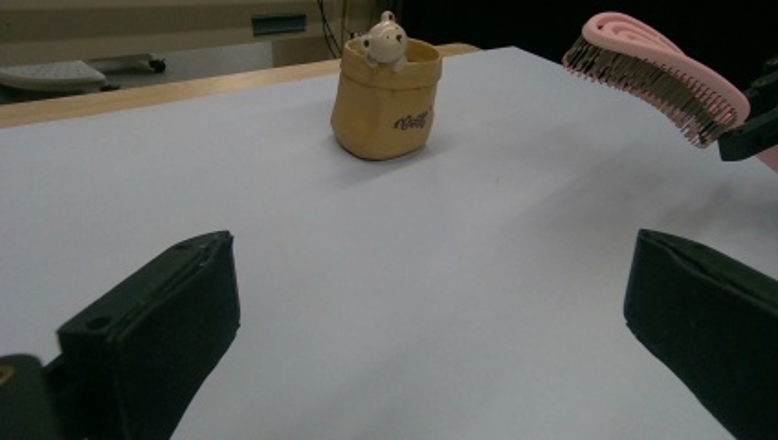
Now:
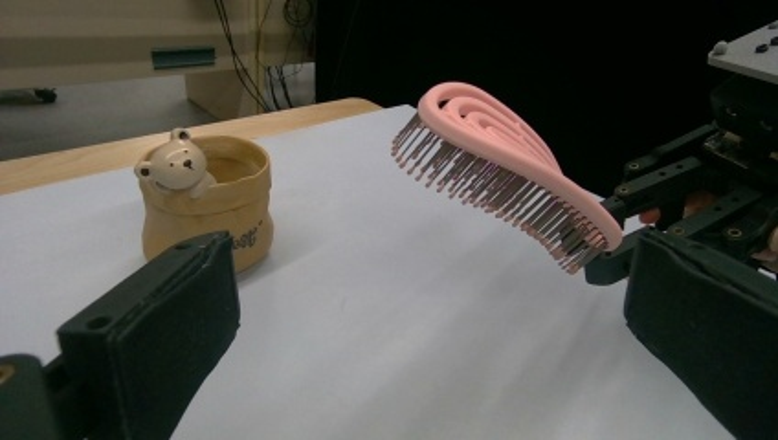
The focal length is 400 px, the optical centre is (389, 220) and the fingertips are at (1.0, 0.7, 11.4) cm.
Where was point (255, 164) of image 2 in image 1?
[424, 60]
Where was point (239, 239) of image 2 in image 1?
[415, 118]
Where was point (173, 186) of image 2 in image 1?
[382, 59]
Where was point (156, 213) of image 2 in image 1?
[358, 89]
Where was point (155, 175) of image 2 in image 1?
[372, 47]
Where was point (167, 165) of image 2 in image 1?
[384, 38]
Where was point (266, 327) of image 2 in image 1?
[427, 198]
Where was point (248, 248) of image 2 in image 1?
[419, 129]
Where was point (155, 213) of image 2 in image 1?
[356, 90]
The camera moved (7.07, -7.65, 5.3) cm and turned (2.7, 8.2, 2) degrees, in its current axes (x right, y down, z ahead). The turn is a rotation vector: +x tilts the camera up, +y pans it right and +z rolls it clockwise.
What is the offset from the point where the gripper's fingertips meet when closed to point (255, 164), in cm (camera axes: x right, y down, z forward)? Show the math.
Match in image 1: (424, 60)
Lens distortion: small
With the camera's turn undone = (424, 60) rotated by (-2.7, -8.2, -2) degrees = (361, 82)
Shift in x = 361 - 255 = 106 px
Pixels from centre = 361 - 389 = -28 px
Depth = (focal length * move right - pixels from centre * move ahead) / shift = (400 * 7.07 - (-28) * 5.3) / 106 = (2828 - (-148.4)) / 106 = 2976.4 / 106 = 28.1 cm
Right of the camera = (x - centre x) * depth / focal length = (255 - 389) * 28.1 / 400 = -9.4 cm
Down from the camera = (y - centre y) * depth / focal length = (164 - 220) * 28.1 / 400 = -3.9 cm
Offset = (right, down, depth) - fingertips = (-9.4, -3.9, 28.1) - (1.0, 0.7, 11.4) = (-10.4, -4.6, 16.7) cm
Between the fingers? no
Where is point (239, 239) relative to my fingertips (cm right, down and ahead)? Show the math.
Match in image 1: (415, 118)
Lens distortion: small
With the camera's turn undone = (415, 118) rotated by (-2.7, -8.2, -2) degrees = (354, 138)
Shift in x = 354 - 239 = 115 px
Pixels from centre = 354 - 389 = -35 px
Depth = (focal length * move right - pixels from centre * move ahead) / shift = (400 * 7.07 - (-35) * 5.3) / 115 = (2828 - (-185.5)) / 115 = 3013.5 / 115 = 26.2 cm
Right of the camera = (x - centre x) * depth / focal length = (239 - 389) * 26.2 / 400 = -9.8 cm
Down from the camera = (y - centre y) * depth / focal length = (239 - 220) * 26.2 / 400 = 1.2 cm
Offset = (right, down, depth) - fingertips = (-9.8, 1.2, 26.2) - (1.0, 0.7, 11.4) = (-10.8, 0.5, 14.8) cm
Between the fingers? no
